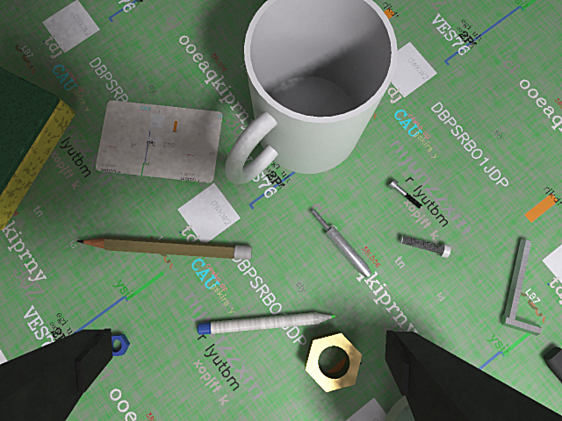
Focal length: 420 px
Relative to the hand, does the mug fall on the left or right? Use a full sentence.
Relative to the end effector, the mug falls on the right.
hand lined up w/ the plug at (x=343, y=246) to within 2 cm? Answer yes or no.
no
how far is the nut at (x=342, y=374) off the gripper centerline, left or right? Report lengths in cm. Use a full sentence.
Centering the tool tip on the nut at (x=342, y=374) calls for a sideways translation of 4.8 cm to the right.
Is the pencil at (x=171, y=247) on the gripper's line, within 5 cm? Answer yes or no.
no
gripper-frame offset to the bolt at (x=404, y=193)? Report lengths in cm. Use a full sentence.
My fingers reach the bolt at (x=404, y=193) once I move 9.4 cm to the right, 2.2 cm up and 17.8 cm forward.
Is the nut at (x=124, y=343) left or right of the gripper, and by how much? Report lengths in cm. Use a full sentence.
Measured sideways from the fingers, the position of the nut at (x=124, y=343) is 9.5 cm to the left.
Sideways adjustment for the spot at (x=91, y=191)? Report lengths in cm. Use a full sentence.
Centering the tool tip on the spot at (x=91, y=191) calls for a sideways translation of 12.8 cm to the left.
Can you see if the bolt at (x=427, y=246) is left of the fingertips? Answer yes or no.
no
